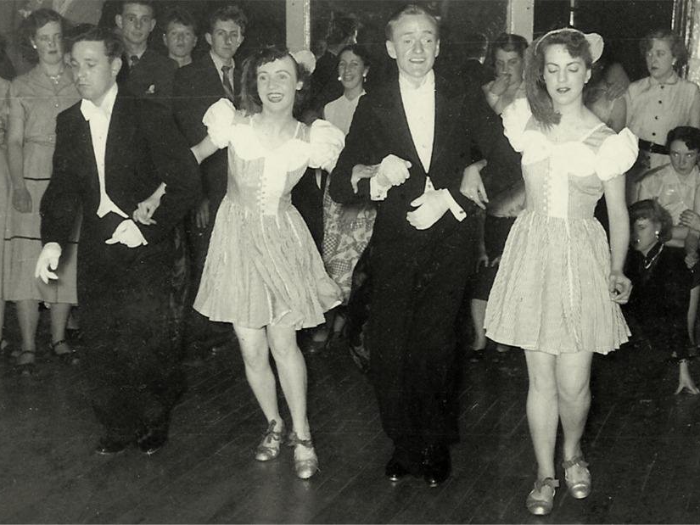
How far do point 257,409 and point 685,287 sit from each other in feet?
6.39

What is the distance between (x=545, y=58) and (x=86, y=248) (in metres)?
1.73

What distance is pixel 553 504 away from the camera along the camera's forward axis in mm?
3145

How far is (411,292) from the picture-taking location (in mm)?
3249

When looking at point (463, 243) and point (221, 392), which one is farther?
point (221, 392)

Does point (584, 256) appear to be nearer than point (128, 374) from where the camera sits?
Yes

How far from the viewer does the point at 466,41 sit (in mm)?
4501

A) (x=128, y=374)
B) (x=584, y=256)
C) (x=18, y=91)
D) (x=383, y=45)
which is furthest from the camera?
(x=383, y=45)

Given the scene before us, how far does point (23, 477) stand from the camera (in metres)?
3.31

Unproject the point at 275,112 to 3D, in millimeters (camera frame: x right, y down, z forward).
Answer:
(-254, -510, 3302)

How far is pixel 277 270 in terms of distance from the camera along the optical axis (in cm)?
330

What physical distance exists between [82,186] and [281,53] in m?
0.87

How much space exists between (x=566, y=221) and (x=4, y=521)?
6.43ft

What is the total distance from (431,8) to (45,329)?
2.90 meters

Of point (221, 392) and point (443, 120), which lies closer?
point (443, 120)

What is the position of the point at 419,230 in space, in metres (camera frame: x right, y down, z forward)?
(0.23, -0.11, 3.21)

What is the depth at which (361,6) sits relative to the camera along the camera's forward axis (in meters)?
4.70

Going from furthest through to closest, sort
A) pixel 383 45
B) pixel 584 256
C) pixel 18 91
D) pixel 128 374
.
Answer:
pixel 383 45, pixel 18 91, pixel 128 374, pixel 584 256

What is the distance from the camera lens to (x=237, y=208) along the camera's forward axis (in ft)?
11.0

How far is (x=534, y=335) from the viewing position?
9.85ft

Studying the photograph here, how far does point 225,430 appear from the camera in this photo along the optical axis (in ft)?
12.5

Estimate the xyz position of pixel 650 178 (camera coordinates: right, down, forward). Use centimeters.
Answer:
(148, -41, 477)

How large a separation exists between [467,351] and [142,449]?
188cm
